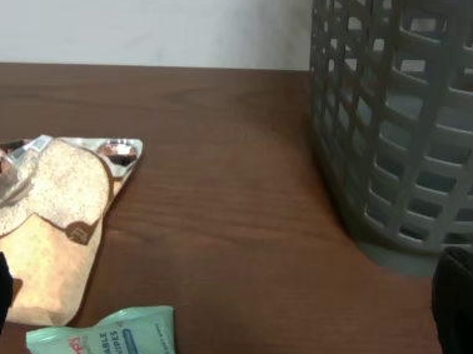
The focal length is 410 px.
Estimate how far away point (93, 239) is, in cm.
31.5
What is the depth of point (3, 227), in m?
0.300
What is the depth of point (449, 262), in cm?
8.1
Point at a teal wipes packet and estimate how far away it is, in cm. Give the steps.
Location: (133, 333)
Edges: (30, 331), (173, 331)
Apparent size = 173 − 30 = 143 px
Actual size ≈ 8.2 cm
Depth = focal length × actual size / apparent size = 410 × 8.2 / 143 = 23.5 cm
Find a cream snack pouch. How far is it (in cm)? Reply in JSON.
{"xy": [33, 220], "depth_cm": 30.9}
